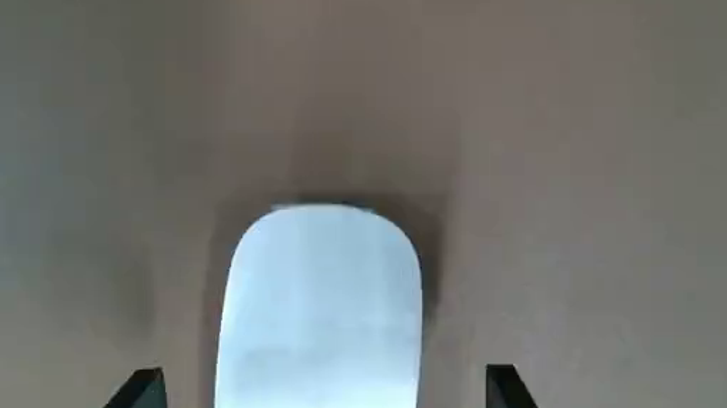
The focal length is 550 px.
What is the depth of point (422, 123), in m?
0.167
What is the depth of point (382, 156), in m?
0.167
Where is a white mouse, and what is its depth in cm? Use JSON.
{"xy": [317, 390], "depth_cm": 15.6}
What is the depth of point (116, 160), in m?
0.164
